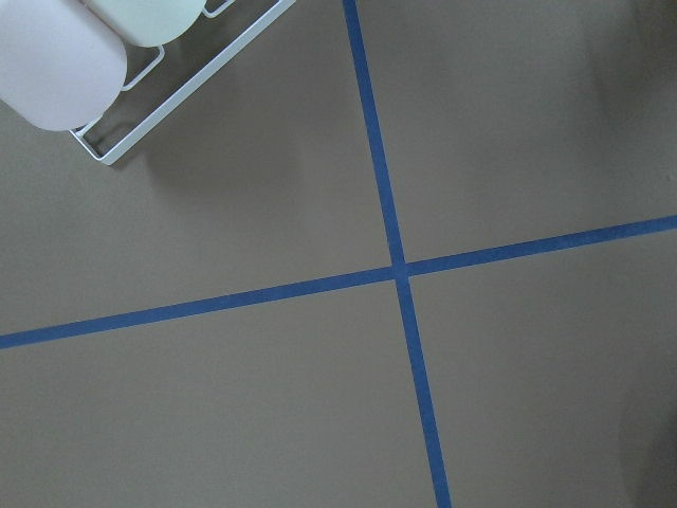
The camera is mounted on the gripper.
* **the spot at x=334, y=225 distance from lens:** 0.361 meters.
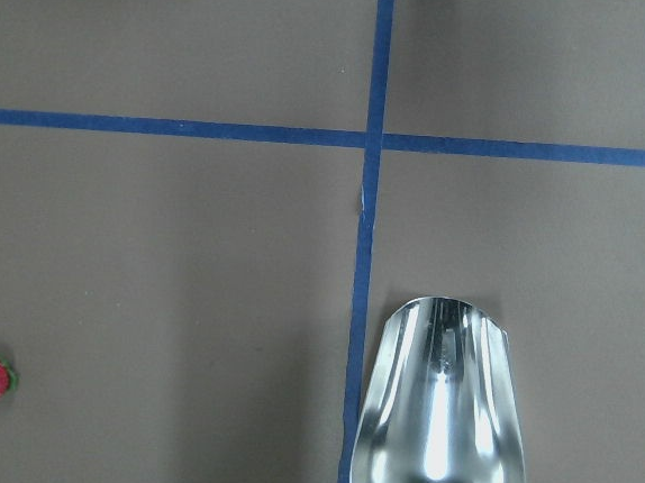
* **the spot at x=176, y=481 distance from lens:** 0.348 meters.
